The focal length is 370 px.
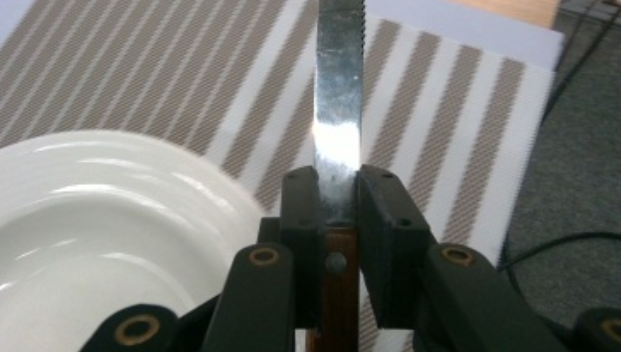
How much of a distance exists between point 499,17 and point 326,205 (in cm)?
17.2

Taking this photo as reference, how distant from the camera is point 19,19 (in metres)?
0.23

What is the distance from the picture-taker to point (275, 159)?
7.41 inches

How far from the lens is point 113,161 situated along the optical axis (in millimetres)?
159

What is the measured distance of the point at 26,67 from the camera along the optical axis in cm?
21.5

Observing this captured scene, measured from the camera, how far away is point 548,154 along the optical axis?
2.792ft

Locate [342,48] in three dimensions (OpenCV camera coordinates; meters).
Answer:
(0.008, -0.034, 0.099)

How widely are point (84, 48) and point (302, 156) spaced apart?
0.15m

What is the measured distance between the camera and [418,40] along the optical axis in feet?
0.66

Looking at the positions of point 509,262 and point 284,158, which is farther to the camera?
point 509,262

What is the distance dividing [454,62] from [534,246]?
75.1cm

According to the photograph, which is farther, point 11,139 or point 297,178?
point 11,139

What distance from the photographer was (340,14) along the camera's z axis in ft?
0.33

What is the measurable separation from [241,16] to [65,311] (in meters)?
0.18

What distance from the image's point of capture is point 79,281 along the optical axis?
0.556ft

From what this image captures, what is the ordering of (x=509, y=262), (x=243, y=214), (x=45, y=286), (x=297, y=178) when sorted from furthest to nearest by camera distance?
(x=509, y=262), (x=45, y=286), (x=243, y=214), (x=297, y=178)

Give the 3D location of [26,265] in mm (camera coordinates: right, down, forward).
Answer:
(-132, 42, 168)
